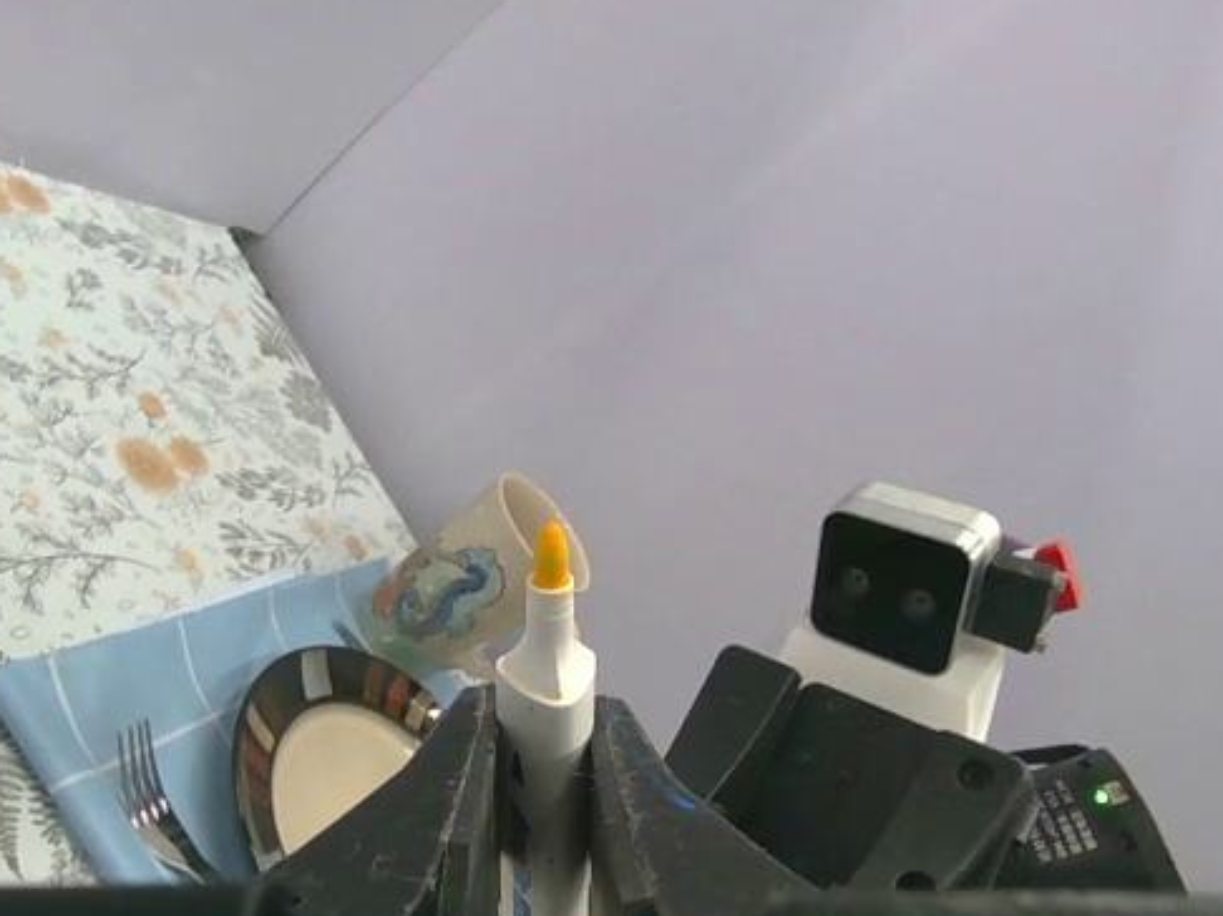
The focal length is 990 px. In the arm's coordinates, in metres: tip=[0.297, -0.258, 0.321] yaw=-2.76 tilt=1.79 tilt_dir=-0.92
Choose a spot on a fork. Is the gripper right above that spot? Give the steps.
Fork: pixel (147, 801)
Going straight down, the gripper lands: below the image
Offset right in the image ≈ 0.045 m
Offset up in the image ≈ 0.218 m
Image right, in the arm's axes = (cos(yaw), sin(yaw)) = (cos(-2.76), sin(-2.76)) = (-0.928, -0.372)
Image up, in the arm's axes = (-sin(yaw), cos(yaw)) = (0.372, -0.928)
Move = offset right × image right + offset up × image up = 0.045 × (-0.928, -0.372) + 0.218 × (0.372, -0.928) = (0.039, -0.219) m
Goal = tip + move = (0.297, -0.258) + (0.039, -0.219) = (0.336, -0.477) m
Length of the move = √(0.039² + (-0.219)²) = 0.222 m
Lined up (within 0.02 m)? 0.222 ≥ 0.02, so no
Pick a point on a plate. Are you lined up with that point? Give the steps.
Plate: pixel (330, 720)
Going straight down, the gripper lands: below the image
Offset right in the image ≈ 0.114 m
Offset up in the image ≈ 0.335 m
Image right, in the arm's axes = (cos(yaw), sin(yaw)) = (cos(-2.76), sin(-2.76)) = (-0.928, -0.372)
Image up, in the arm's axes = (-sin(yaw), cos(yaw)) = (0.372, -0.928)
Move = offset right × image right + offset up × image up = 0.114 × (-0.928, -0.372) + 0.335 × (0.372, -0.928) = (0.019, -0.353) m
Goal = tip + move = (0.297, -0.258) + (0.019, -0.353) = (0.316, -0.611) m
Length of the move = √(0.019² + (-0.353)²) = 0.354 m
Lined up (within 0.02 m)? 0.354 ≥ 0.02, so no
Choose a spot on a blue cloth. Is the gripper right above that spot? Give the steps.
Blue cloth: pixel (179, 670)
Going straight down, the gripper lands: below the image
Offset right in the image ≈ 0.026 m
Offset up in the image ≈ 0.297 m
Image right, in the arm's axes = (cos(yaw), sin(yaw)) = (cos(-2.76), sin(-2.76)) = (-0.928, -0.372)
Image up, in the arm's axes = (-sin(yaw), cos(yaw)) = (0.372, -0.928)
Move = offset right × image right + offset up × image up = 0.026 × (-0.928, -0.372) + 0.297 × (0.372, -0.928) = (0.086, -0.285) m
Goal = tip + move = (0.297, -0.258) + (0.086, -0.285) = (0.383, -0.543) m
Length of the move = √(0.086² + (-0.285)²) = 0.298 m
Lined up (within 0.02 m)? 0.298 ≥ 0.02, so no
